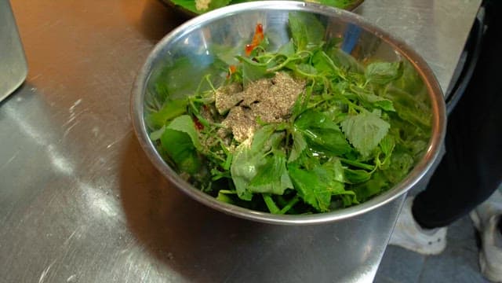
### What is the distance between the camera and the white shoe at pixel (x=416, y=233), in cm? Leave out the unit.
172

